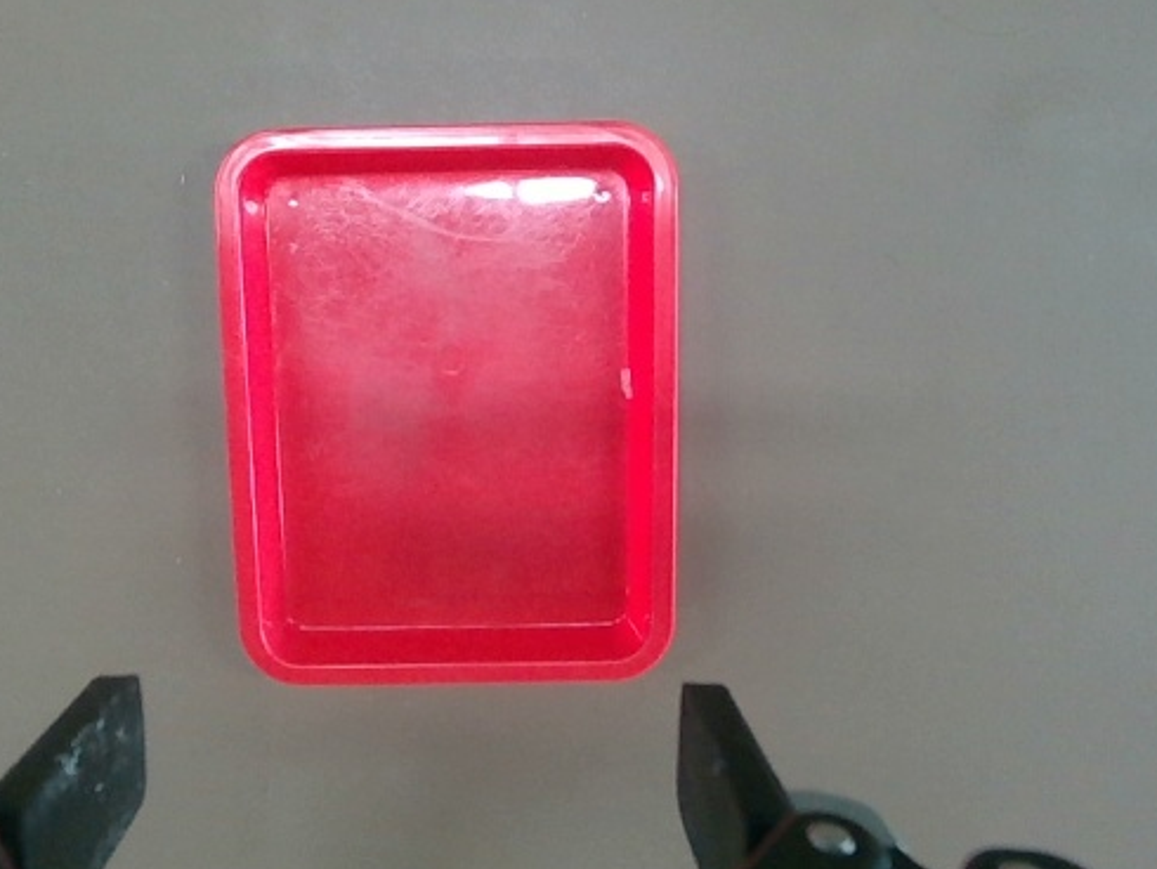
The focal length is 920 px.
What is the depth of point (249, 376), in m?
0.54
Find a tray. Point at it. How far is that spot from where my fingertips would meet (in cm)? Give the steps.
Where the fingertips would meet: pixel (420, 702), depth ≈ 16.4 cm
Tray: pixel (452, 402), depth ≈ 56.7 cm
Forward = object depth − fingertip depth = 56.7 − 16.4 = 40.3 cm
Right of the fingertips ≈ -0.7 cm
Down from the fingertips ≈ -3.9 cm
Total distance = √(forward² + right² + down²) = √(40.3² + (-0.7)² + (-3.9)²) = 40.5 cm
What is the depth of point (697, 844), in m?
0.14
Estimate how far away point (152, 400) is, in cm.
57.2
